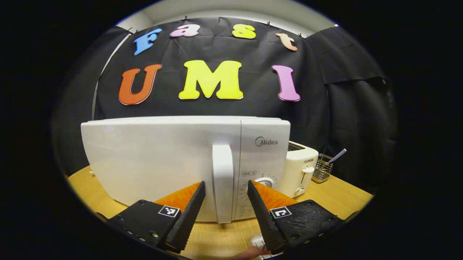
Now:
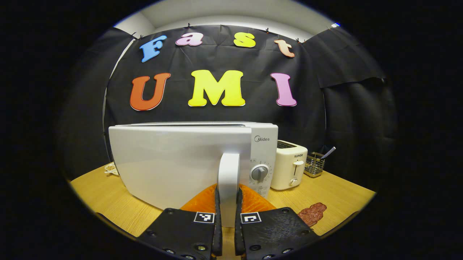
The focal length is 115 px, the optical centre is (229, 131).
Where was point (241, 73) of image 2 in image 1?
[239, 64]
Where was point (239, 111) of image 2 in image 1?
[236, 105]
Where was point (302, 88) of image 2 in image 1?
[305, 83]
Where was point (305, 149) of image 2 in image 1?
[316, 152]
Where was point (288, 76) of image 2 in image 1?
[290, 69]
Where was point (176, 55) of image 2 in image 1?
[169, 46]
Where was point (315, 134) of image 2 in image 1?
[318, 132]
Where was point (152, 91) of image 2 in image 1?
[141, 84]
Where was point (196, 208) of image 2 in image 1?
on the gripper
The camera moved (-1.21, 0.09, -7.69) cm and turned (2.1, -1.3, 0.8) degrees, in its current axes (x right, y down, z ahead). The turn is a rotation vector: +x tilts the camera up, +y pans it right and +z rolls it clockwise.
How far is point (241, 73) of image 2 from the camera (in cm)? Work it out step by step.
In image 1: (239, 64)
Lens distortion: too large to triangulate
Depth ≈ 64.6 cm
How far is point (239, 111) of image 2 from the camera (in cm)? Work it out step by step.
In image 1: (236, 105)
Lens distortion: small
Corrected for the turn = (236, 105) rotated by (-2.1, 1.3, -0.8) degrees = (238, 109)
Shift in y = 109 − 111 = -2 px, too small to triangulate
Depth ≈ 64.9 cm
